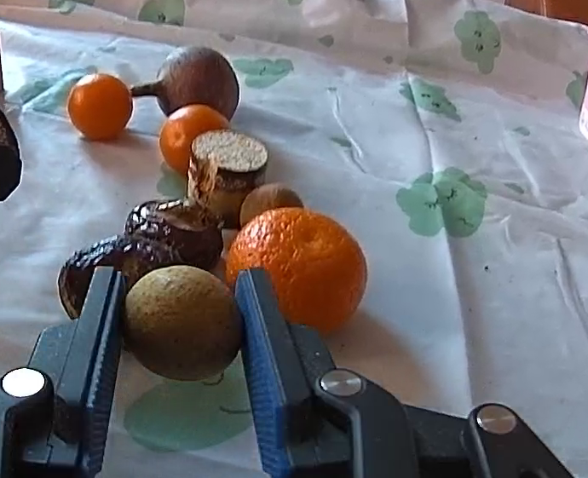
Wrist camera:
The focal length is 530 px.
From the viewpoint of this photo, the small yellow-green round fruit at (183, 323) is 4.0 inches away.
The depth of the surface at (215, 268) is 7.7 inches.
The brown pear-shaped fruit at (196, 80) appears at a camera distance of 10.0 inches.
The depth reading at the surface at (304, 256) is 6.3 inches.
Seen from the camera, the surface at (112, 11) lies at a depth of 16.6 inches.
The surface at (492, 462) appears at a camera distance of 2.6 inches.
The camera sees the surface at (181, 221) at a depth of 7.2 inches.
